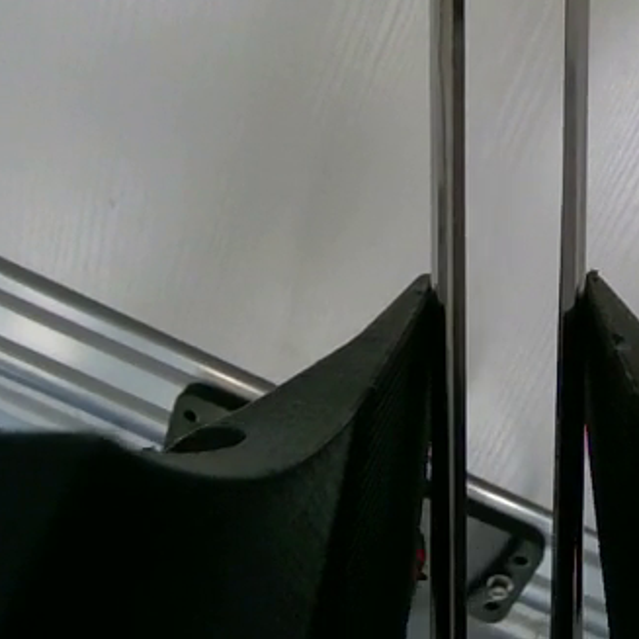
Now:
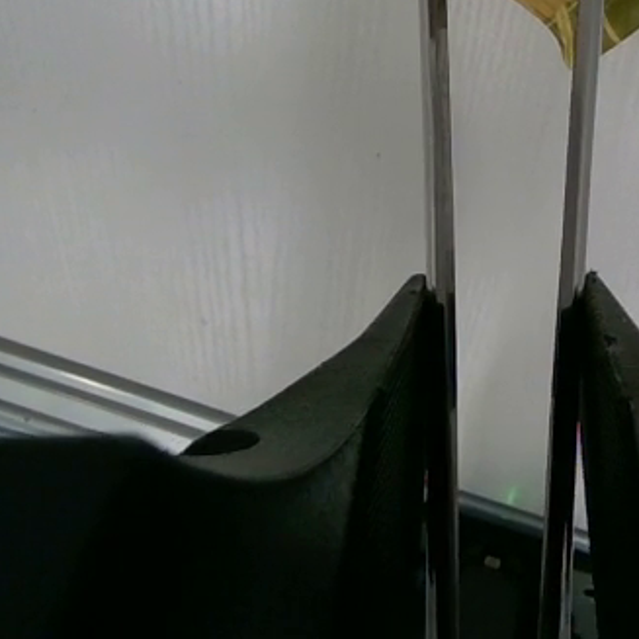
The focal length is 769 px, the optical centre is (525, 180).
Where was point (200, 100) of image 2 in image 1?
out of view
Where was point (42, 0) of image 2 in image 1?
out of view
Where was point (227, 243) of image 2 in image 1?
[158, 123]
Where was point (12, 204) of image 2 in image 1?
out of view
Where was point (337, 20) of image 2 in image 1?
out of view
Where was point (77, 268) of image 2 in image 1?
out of view
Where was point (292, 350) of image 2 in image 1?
[198, 246]
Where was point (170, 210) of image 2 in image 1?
[106, 80]
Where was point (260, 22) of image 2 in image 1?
out of view
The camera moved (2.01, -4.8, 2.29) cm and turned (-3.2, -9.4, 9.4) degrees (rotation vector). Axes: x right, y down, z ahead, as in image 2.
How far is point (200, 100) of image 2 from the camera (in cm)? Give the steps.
Same point in image 1: out of view, so can't triangulate
Depth by eye: about 28.6 cm
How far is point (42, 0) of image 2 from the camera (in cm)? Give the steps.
Same point in image 1: out of view, so can't triangulate
Depth by eye: about 27.9 cm
